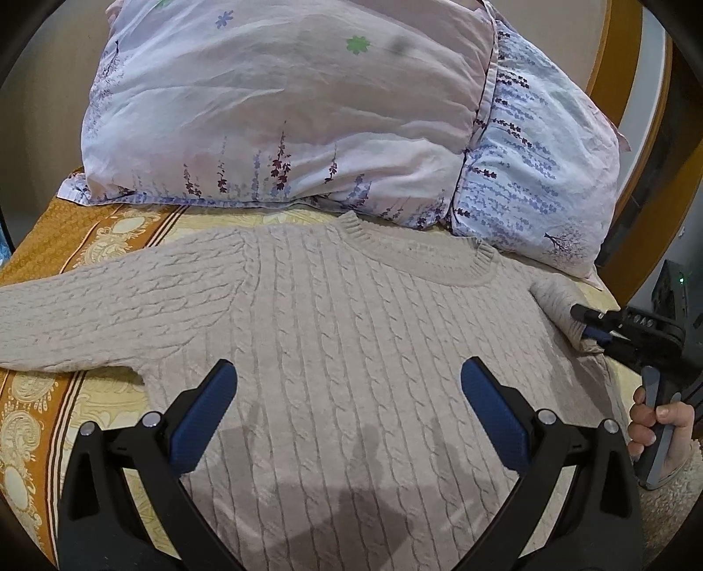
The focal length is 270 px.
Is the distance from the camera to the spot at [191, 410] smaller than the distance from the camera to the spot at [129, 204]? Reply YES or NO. YES
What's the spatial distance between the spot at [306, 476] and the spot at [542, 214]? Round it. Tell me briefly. Just about 0.41 metres.
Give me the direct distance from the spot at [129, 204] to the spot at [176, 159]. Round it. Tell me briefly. Somewhere around 0.11 metres.
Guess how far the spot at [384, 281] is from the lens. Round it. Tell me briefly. Approximately 0.24 metres.
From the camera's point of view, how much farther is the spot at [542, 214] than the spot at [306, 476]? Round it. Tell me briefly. Around 0.19 metres, I think.
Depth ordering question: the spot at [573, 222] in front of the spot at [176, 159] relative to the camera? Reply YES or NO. NO
